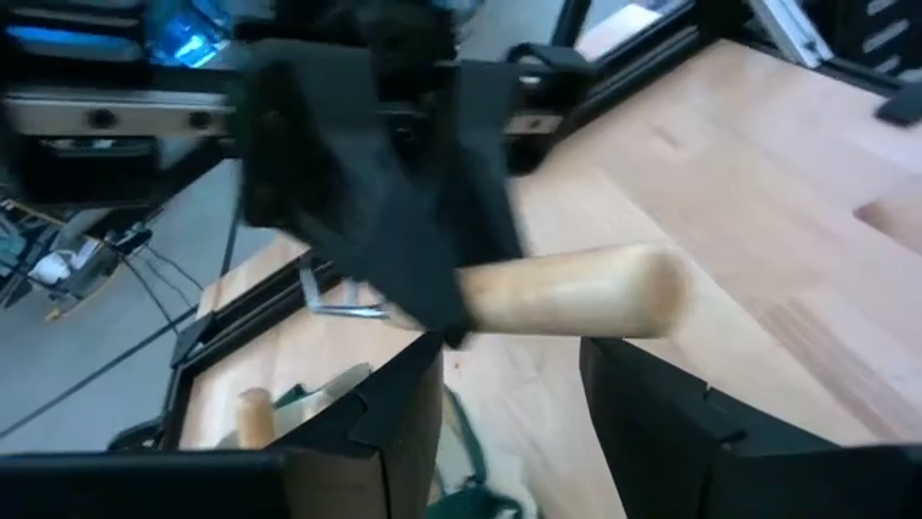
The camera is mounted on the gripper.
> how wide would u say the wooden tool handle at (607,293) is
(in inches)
0.5 inches
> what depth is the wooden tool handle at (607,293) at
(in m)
0.070 meters
